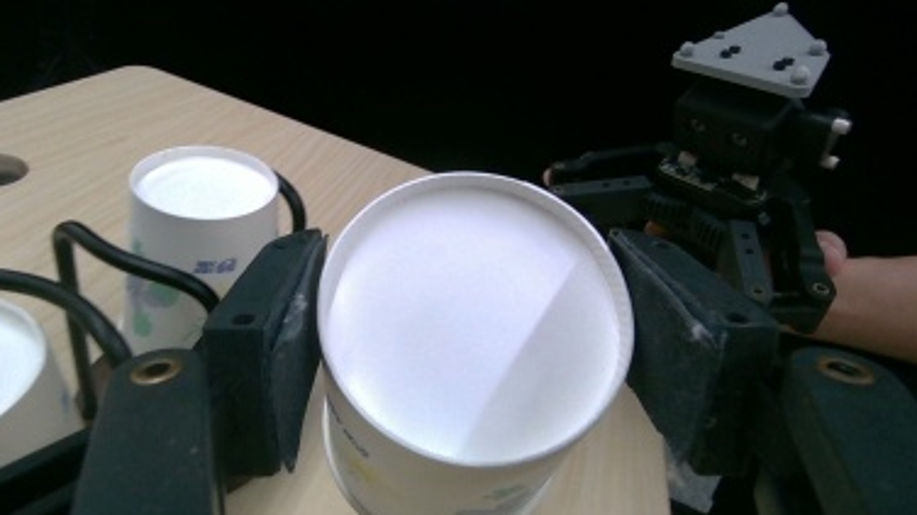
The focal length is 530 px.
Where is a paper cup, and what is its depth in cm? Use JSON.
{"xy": [476, 316], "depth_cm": 8.7}
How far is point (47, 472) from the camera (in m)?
0.062
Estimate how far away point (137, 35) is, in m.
1.211
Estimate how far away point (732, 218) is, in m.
0.229
